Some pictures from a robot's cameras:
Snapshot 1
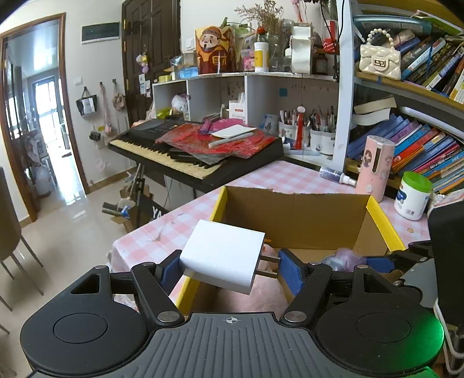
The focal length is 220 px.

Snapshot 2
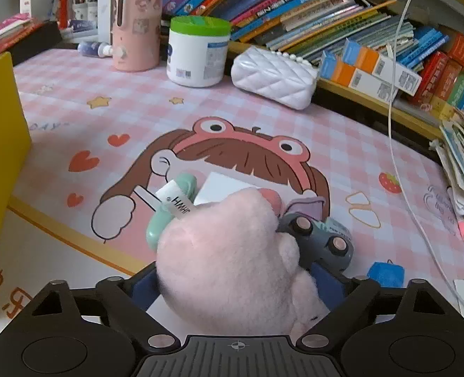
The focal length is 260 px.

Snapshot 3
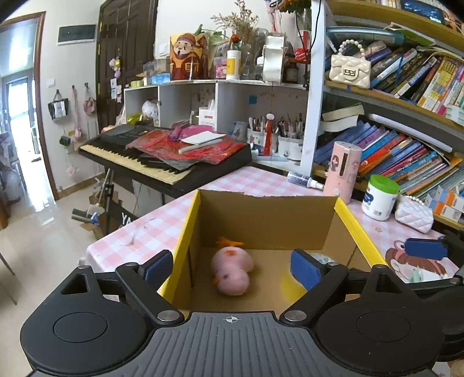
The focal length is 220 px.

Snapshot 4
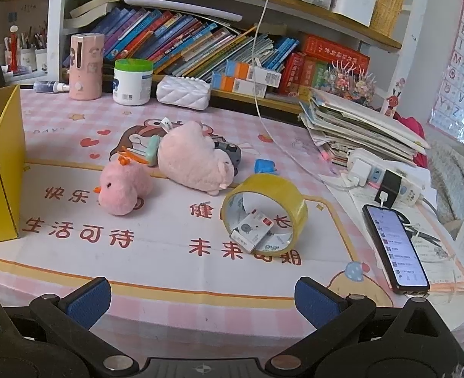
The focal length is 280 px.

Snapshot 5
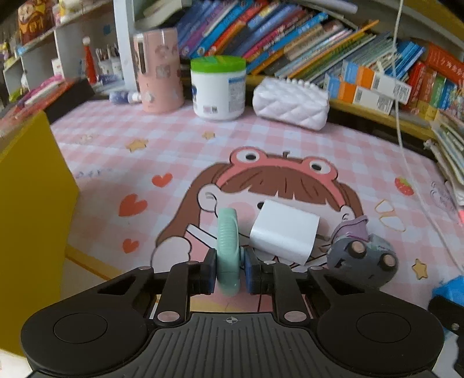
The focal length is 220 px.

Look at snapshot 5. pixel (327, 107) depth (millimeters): 287
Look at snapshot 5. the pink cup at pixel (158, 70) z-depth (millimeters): 307
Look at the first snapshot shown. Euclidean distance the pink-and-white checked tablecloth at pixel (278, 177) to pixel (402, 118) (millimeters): 444
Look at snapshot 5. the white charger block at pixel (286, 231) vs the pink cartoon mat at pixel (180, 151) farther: pink cartoon mat
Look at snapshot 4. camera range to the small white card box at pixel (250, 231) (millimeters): 315
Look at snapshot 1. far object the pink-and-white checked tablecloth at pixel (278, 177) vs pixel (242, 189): pink-and-white checked tablecloth at pixel (278, 177)
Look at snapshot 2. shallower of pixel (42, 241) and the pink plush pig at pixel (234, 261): pink plush pig at pixel (234, 261)
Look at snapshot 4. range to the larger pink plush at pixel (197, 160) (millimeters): 359
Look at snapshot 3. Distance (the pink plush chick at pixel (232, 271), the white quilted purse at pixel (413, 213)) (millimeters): 504
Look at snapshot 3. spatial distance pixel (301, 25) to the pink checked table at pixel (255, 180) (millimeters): 642
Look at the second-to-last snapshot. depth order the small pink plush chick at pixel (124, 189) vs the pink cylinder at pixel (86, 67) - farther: pink cylinder
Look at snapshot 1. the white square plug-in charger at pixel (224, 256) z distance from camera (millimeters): 129
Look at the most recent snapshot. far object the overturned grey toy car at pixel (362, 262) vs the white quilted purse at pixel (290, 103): white quilted purse
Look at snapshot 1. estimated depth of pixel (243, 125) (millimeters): 824
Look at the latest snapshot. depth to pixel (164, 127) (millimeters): 326
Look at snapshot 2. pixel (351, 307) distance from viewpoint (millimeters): 72
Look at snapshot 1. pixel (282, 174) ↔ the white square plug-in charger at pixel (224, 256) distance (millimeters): 537
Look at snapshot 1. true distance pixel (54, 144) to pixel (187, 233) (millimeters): 3375
